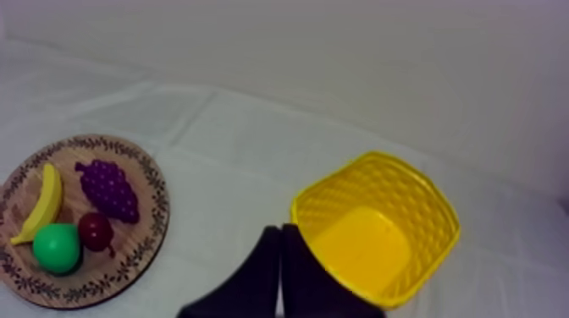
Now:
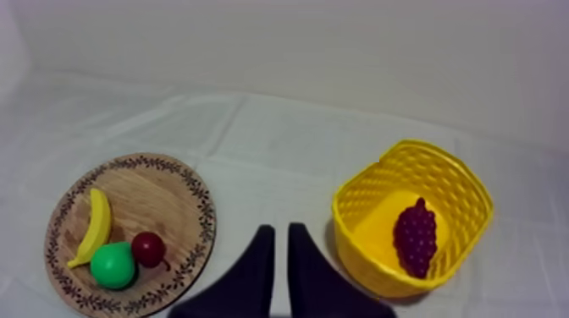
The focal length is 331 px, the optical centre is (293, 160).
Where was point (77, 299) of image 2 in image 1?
[16, 280]
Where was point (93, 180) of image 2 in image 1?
[49, 156]
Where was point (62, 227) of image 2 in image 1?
[10, 201]
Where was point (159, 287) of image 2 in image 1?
[102, 278]
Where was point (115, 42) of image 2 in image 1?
[93, 18]
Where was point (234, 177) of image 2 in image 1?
[193, 171]
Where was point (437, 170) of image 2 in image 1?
[403, 187]
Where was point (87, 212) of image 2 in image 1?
[38, 188]
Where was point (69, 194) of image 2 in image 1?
[23, 167]
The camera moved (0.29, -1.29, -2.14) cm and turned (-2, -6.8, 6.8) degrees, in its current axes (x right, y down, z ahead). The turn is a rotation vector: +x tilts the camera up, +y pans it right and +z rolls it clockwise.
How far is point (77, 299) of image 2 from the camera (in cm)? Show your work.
Same point in image 1: (16, 280)
Lens distortion: too large to triangulate
Estimated depth ≈ 36.6 cm
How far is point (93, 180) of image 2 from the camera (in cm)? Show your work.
Same point in image 1: (49, 156)
Lens distortion: too large to triangulate
Estimated depth ≈ 51.1 cm
